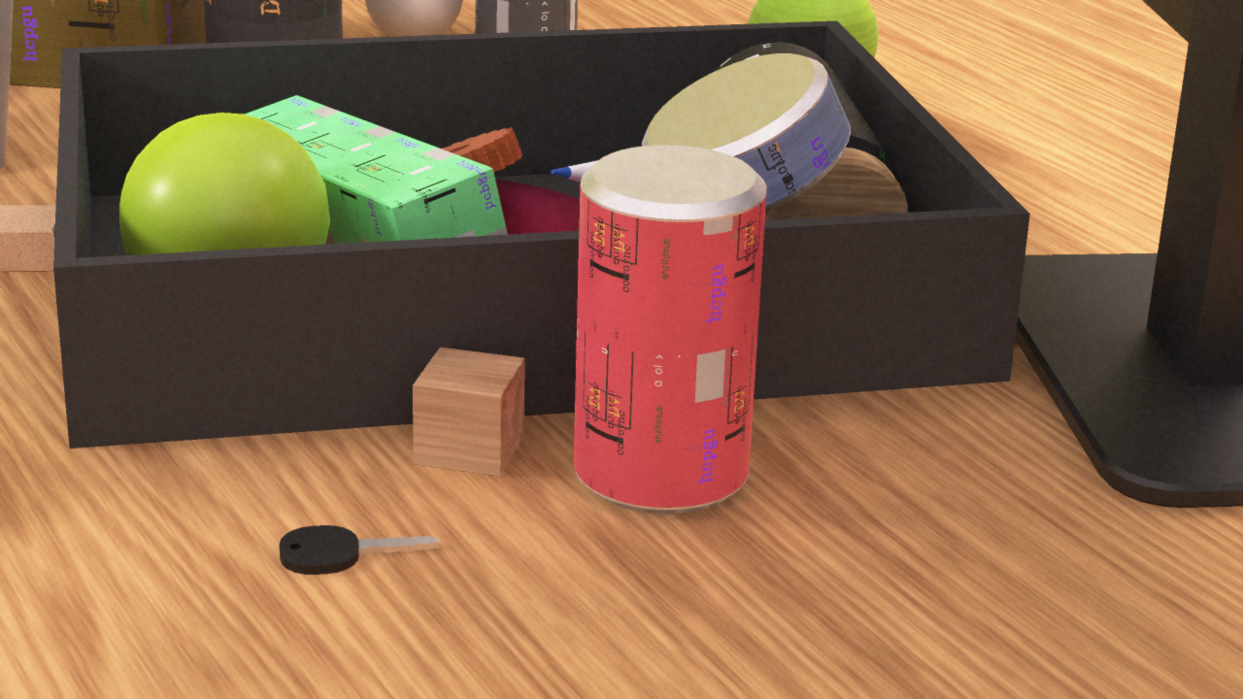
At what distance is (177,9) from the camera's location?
1217 millimetres

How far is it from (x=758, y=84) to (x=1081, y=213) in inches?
9.20

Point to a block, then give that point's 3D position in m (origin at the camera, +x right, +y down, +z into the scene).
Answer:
(468,411), at (-0.057, 0.023, 0.817)

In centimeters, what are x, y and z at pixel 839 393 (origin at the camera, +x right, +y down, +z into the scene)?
(8.9, 1.8, 89.8)

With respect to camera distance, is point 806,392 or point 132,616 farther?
point 806,392

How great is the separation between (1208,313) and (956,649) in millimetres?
224

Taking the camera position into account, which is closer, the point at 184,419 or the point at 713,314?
the point at 713,314

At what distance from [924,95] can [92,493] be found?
0.60 m

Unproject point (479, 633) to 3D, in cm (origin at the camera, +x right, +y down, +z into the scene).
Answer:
(-4.7, 9.4, 73.0)

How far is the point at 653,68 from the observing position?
1091 millimetres

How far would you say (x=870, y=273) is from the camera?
2.878ft

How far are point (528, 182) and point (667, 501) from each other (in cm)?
33.2

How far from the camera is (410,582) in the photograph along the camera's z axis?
2.483ft

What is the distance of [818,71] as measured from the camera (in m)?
0.92

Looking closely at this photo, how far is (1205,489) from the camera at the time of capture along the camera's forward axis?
817mm

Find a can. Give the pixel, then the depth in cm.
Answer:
(762, 120), 90.0 cm

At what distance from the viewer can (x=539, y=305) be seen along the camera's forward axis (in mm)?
852

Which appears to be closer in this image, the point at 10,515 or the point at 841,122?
the point at 10,515

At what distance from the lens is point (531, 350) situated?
86.0cm
